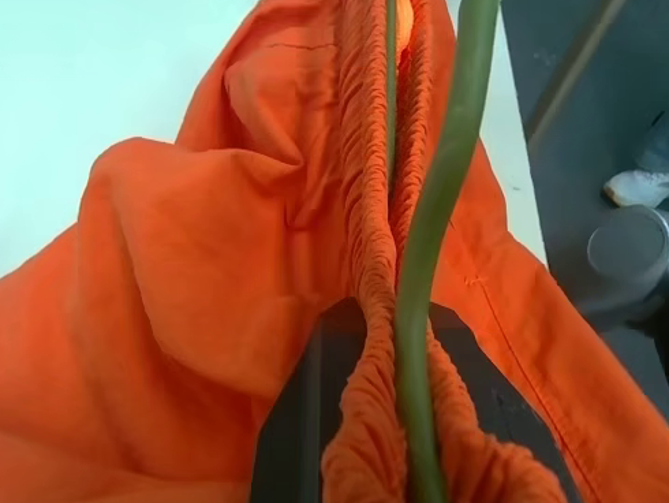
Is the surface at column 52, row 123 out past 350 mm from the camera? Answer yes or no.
no

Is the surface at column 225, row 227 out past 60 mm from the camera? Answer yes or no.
yes

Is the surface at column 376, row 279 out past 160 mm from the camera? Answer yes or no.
no

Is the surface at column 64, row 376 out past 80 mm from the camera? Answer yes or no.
yes

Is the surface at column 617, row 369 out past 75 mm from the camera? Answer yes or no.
yes

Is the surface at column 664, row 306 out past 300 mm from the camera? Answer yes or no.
yes

